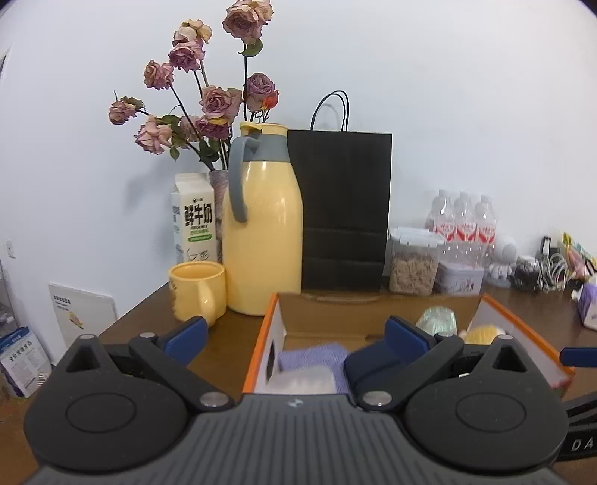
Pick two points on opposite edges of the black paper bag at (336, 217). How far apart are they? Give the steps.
True size ~ 32.7 cm
Opposite edges: (334, 289), (340, 131)
Size in pixels = sqrt((340 - 334)**2 + (289 - 131)**2) = 158 px
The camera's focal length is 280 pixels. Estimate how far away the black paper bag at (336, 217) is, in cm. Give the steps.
Depth = focal length * true size / size in pixels = 280 * 32.7 / 158 = 57.9 cm
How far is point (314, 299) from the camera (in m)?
0.379
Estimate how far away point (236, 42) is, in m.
0.578
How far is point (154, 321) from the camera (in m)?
0.409
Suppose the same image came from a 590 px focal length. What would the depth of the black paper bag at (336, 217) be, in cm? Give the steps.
Depth = focal length * true size / size in pixels = 590 * 32.7 / 158 = 122.1 cm
